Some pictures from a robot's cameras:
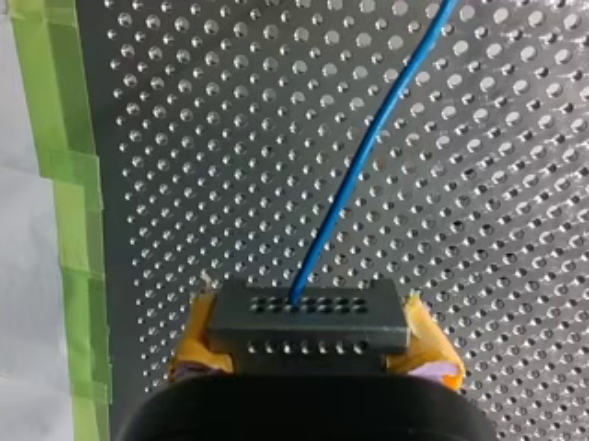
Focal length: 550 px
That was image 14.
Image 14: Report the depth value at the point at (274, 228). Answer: around 424 mm
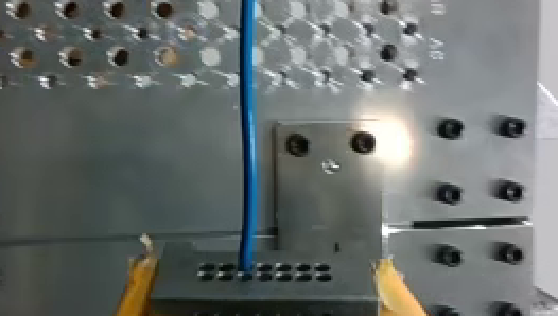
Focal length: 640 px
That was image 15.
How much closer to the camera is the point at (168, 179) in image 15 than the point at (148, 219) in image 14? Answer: 157 mm
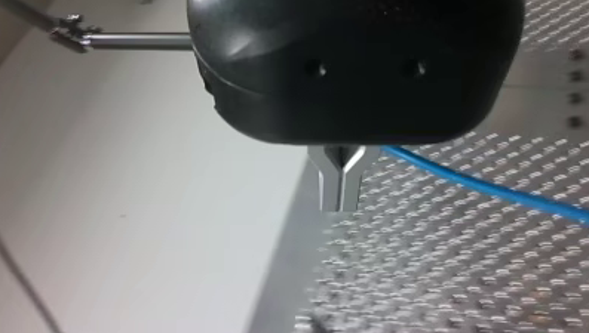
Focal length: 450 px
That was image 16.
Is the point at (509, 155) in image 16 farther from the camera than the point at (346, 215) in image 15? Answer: yes
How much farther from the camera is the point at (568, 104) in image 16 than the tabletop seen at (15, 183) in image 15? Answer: 160 mm
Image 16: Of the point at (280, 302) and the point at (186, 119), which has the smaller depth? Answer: the point at (280, 302)
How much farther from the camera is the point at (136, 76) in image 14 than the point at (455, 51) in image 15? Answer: 92 mm
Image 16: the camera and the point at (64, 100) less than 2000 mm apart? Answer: yes
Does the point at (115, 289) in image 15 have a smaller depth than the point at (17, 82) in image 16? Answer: yes
